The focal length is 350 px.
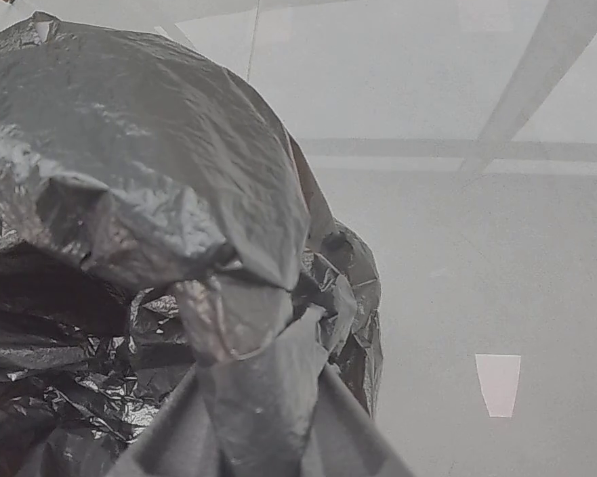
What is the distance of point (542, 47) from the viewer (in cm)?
24.8

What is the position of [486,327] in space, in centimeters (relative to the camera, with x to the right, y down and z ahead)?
(14.9, 7.4, 26.4)

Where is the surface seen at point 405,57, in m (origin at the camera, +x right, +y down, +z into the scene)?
(0.102, -0.160, 0.284)

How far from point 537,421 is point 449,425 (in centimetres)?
7.2

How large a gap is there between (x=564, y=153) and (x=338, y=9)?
0.250m

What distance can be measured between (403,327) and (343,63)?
0.785 ft

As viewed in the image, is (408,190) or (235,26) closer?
(408,190)

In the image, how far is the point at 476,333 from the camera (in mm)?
265

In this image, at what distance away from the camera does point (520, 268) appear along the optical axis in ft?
0.848

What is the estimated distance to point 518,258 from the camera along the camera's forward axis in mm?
260

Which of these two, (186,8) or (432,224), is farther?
(186,8)

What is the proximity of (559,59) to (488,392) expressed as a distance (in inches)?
11.22

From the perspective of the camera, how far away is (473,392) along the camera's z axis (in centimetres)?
26.1

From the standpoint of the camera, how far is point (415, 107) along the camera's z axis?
0.283 m

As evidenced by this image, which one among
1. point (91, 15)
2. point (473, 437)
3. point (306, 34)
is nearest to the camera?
point (473, 437)

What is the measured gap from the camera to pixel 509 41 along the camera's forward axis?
0.257m

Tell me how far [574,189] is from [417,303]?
16.0 centimetres

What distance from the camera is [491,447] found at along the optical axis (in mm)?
251

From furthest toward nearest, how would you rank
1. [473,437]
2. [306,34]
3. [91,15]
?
[91,15], [306,34], [473,437]

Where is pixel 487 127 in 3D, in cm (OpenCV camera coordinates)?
(16.2, -8.7, 26.7)

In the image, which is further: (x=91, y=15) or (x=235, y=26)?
(x=91, y=15)

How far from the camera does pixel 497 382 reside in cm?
25.6
